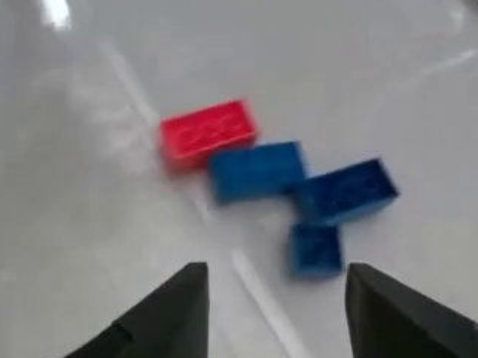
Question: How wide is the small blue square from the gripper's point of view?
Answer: ~1.3 inches

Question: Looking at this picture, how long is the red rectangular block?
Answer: ~2.6 inches

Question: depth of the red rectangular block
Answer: ~13.2 inches

